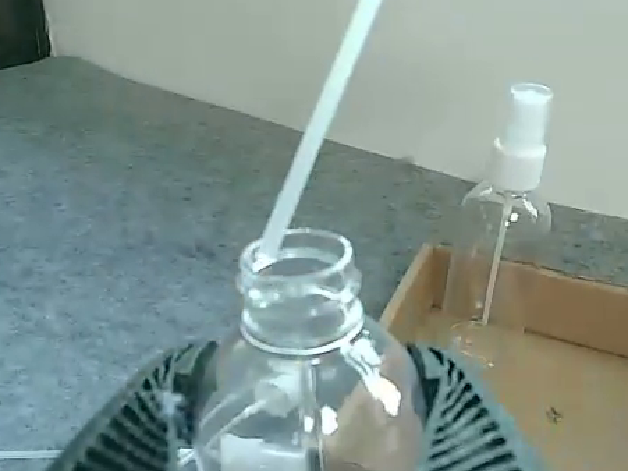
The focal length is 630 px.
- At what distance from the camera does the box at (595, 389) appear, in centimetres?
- 30.4 centimetres
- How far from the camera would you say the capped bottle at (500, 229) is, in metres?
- 0.276 metres
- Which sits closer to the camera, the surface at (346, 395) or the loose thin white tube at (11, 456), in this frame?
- the surface at (346, 395)
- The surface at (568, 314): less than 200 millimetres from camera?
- no
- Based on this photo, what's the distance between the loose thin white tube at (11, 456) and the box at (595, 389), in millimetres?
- 267 millimetres
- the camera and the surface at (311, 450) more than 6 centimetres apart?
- yes
